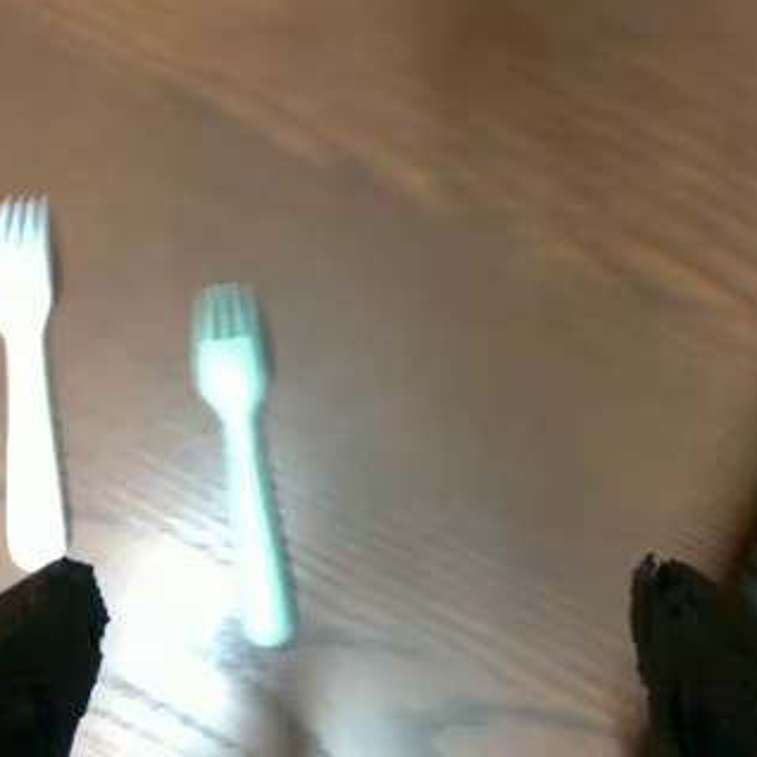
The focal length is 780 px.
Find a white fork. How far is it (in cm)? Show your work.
Location: (229, 343)
Edges: (222, 285), (261, 645)
Size in pixels = sqrt((261 - 222)^2 + (645 - 285)^2) = 362 px
True size: about 16.1 cm
Depth = focal length * true size / size in pixels = 780 * 16.1 / 362 = 34.7 cm
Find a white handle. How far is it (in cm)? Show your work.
Location: (267, 617)
Edges: (247, 415), (270, 647)
Size in pixels = sqrt((270 - 247)^2 + (647 - 415)^2) = 233 px
True size: about 10.5 cm
Depth = focal length * true size / size in pixels = 780 * 10.5 / 233 = 35.2 cm
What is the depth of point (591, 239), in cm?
32.9
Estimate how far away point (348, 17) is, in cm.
32.4
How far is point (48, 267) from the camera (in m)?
0.331
